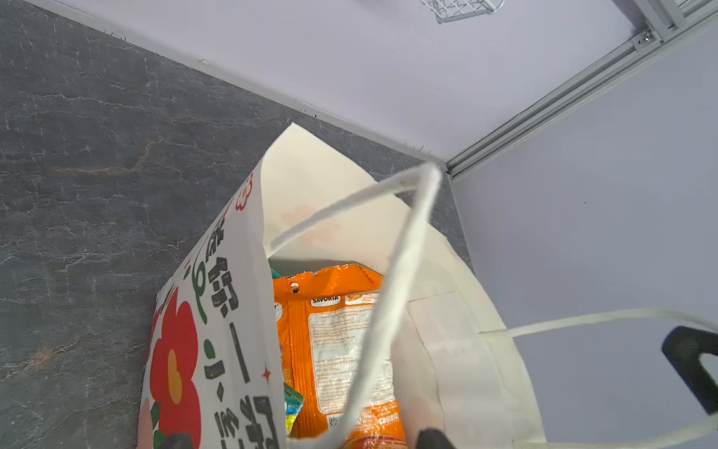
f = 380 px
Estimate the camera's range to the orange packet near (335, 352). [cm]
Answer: 25.1 cm
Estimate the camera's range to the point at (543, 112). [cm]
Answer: 79.1 cm
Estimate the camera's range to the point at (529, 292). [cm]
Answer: 77.8 cm
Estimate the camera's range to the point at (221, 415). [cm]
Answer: 16.6 cm
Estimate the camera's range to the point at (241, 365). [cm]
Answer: 15.4 cm
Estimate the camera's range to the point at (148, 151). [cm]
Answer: 40.4 cm
